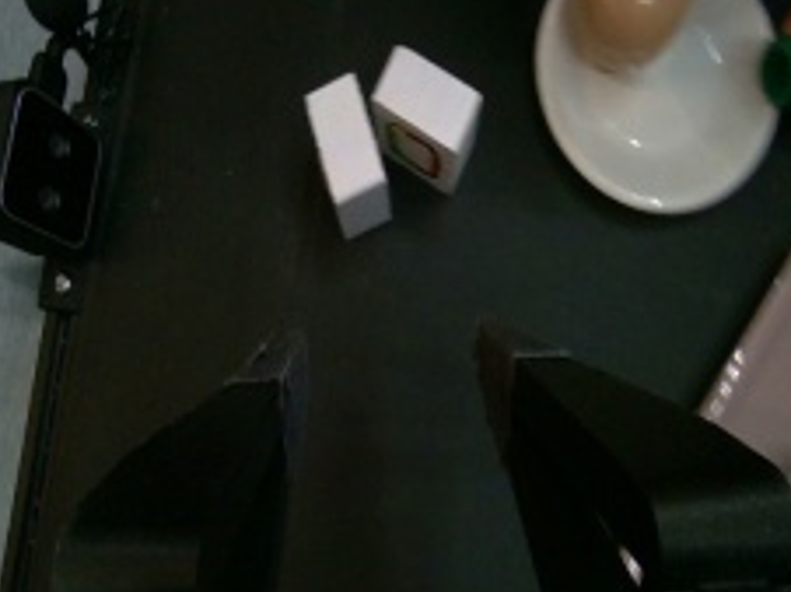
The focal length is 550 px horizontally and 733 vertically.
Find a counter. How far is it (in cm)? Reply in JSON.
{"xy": [334, 366], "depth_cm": 28.4}
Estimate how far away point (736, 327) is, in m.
0.268
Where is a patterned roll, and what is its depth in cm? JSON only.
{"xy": [428, 117], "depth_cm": 26.9}
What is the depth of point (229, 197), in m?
0.310
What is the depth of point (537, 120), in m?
0.302
